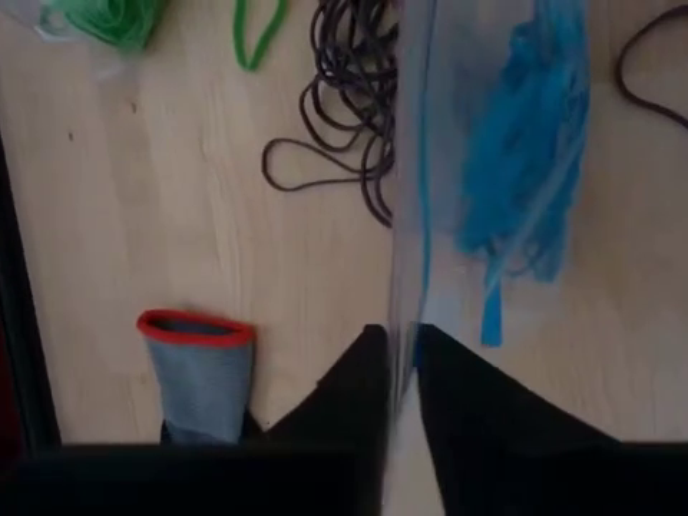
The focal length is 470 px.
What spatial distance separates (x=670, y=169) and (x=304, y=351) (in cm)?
19.9

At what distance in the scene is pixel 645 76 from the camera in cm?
17.6

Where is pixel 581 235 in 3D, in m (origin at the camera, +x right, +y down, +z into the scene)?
(0.101, -0.009, 0.194)

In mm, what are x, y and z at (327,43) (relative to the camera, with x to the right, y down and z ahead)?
(-8, -108, 234)

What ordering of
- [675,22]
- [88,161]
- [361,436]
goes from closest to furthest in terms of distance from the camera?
[361,436], [675,22], [88,161]

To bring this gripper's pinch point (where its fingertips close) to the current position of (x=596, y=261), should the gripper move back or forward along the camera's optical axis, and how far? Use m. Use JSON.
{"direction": "forward", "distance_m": 0.083}

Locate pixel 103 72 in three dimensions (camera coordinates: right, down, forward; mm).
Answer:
(-163, -126, 321)

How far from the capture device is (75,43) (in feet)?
1.086

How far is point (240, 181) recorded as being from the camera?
0.277 m

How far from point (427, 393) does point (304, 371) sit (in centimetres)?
19.0

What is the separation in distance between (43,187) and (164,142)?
5.44 inches

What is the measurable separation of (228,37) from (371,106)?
0.105m

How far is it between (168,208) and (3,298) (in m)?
0.196

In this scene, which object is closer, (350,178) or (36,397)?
(350,178)

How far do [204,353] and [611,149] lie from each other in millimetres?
236

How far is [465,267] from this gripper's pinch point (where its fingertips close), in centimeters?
11.7

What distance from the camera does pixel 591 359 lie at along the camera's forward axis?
197 mm

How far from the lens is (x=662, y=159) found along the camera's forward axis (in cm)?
17.6

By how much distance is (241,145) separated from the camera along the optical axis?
0.273 meters

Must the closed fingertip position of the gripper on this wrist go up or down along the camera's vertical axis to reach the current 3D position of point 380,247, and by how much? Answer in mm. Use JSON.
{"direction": "up", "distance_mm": 25}

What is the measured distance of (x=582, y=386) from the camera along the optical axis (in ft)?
0.657

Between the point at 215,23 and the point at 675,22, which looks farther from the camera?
the point at 215,23

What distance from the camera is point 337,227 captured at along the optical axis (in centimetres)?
24.9

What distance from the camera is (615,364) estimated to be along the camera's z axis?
0.193 m

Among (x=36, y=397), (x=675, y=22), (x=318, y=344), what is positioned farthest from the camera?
(x=36, y=397)

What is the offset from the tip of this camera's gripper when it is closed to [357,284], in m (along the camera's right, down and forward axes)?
(-0.008, -0.006, 0.139)

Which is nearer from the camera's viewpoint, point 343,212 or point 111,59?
point 343,212
